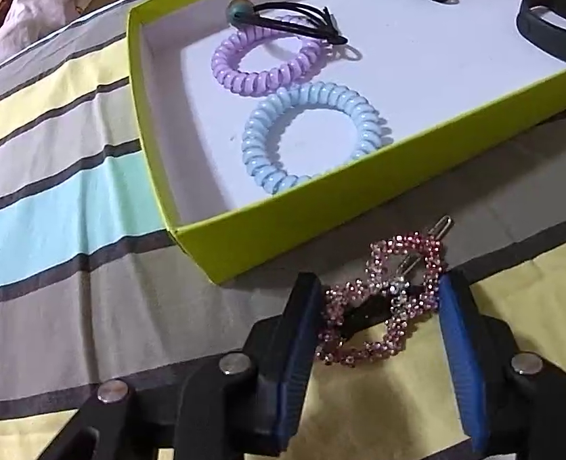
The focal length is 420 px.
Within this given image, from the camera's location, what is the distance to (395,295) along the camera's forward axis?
12.5cm

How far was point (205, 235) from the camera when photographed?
0.374 feet

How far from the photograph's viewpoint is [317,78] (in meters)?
0.175

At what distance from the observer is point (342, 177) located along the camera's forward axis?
11.5cm

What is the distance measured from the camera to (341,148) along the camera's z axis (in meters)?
0.154

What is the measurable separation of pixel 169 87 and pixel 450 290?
159 millimetres

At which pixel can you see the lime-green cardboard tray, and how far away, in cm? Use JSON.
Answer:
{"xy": [385, 185], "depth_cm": 13.0}

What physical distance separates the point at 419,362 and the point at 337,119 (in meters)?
0.097

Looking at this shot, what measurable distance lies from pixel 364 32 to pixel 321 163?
8.6 cm

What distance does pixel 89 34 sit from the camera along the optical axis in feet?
0.811

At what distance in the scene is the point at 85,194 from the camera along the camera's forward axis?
172 millimetres

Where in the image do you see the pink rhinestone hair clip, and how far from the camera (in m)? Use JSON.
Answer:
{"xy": [385, 304], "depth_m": 0.125}

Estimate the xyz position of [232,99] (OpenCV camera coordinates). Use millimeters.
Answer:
(-24, -57, 179)

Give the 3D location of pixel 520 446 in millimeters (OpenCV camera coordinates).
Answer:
(42, 43, 62)

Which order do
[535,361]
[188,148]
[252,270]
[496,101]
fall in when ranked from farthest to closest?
1. [188,148]
2. [252,270]
3. [496,101]
4. [535,361]

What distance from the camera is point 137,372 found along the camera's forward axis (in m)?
0.130

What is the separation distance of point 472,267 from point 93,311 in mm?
136

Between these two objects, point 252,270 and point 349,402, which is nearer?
point 349,402

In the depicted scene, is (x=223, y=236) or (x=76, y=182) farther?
(x=76, y=182)

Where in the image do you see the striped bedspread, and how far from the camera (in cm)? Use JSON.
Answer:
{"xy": [47, 240], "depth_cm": 16.5}
